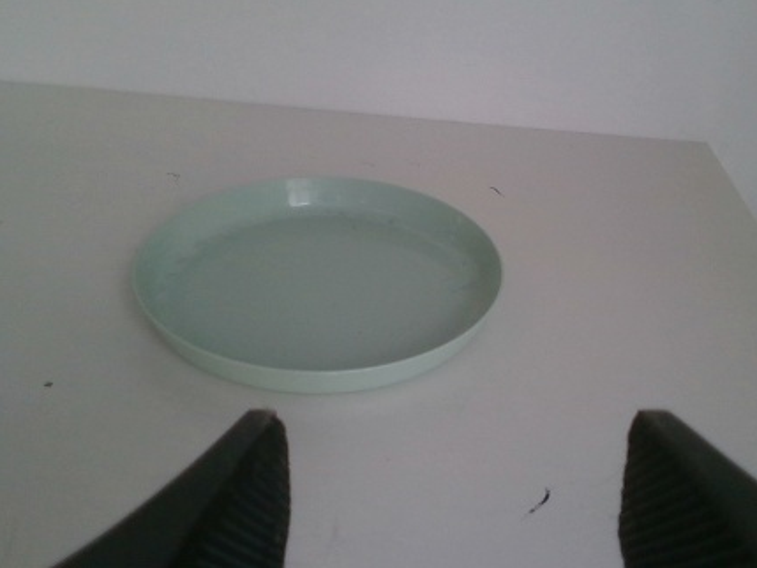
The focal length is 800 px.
lateral gap to the mint green bowl at (320, 279) = 59 mm to the left
the mint green bowl at (320, 279) distance from viewpoint = 420 mm
